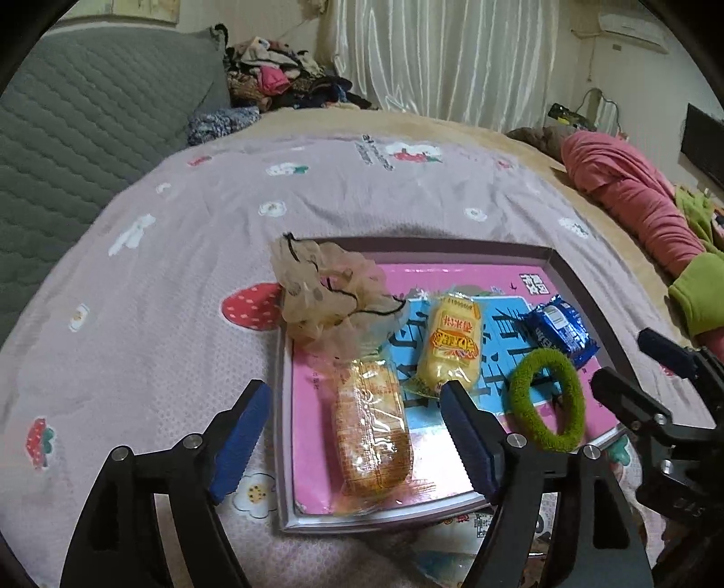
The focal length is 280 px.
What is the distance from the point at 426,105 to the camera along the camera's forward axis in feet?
6.047

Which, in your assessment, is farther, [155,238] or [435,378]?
[155,238]

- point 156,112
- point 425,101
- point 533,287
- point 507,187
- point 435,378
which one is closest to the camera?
point 435,378

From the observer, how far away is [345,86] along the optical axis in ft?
4.905

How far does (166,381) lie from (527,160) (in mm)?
1124

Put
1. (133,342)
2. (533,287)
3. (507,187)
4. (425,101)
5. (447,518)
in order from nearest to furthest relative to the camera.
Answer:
(447,518) → (133,342) → (533,287) → (507,187) → (425,101)

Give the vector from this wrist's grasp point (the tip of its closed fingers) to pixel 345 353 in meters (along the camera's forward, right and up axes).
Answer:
(0.046, -0.008, 0.007)

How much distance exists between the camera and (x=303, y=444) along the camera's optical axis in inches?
6.12

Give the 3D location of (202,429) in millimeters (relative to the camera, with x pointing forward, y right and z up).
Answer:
(153, -103, -80)

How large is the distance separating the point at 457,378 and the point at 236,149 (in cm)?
64.9

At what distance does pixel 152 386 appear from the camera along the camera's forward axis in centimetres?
16.5

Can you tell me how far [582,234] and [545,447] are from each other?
43.6 cm

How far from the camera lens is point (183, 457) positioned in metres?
0.063

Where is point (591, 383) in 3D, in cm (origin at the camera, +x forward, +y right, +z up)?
(18.6, 21.8, -6.9)

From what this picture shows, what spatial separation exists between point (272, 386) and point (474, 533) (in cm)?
15.8

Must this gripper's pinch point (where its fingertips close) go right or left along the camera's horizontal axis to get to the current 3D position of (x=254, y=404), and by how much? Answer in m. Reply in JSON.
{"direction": "left", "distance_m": 0.040}

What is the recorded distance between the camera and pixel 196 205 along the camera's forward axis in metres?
0.337

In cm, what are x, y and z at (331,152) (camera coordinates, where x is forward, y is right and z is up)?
(50.0, -5.2, 31.9)

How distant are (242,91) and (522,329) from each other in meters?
1.595

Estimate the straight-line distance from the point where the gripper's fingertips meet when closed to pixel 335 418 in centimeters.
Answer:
3.3

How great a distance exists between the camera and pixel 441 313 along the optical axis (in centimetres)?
19.7

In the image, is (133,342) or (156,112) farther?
(156,112)

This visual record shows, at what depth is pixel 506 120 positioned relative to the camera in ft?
6.577

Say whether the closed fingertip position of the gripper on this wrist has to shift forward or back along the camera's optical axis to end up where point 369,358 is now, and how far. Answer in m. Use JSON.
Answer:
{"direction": "forward", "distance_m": 0.045}

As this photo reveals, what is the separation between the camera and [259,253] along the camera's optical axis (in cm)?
27.2

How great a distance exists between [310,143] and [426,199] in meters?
0.347

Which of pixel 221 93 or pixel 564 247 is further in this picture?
pixel 221 93
